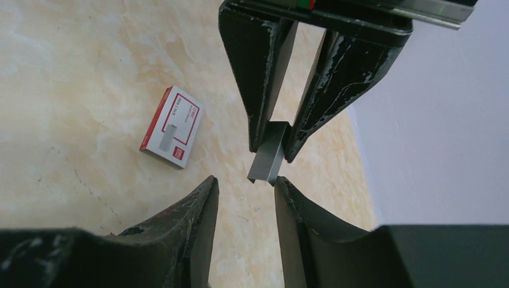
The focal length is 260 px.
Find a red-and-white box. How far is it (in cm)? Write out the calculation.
Location: (168, 139)
Edge pixels: (154, 116), (195, 133)
Size in pixels = √((195 - 154)² + (133 - 116)²) = 44 px
Real size ≈ 3.9 cm
Depth = focal length · real size / size in pixels = 260 · 3.9 / 44 = 23.0 cm
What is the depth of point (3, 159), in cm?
14.9
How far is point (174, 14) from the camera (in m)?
0.277
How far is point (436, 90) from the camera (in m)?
0.532
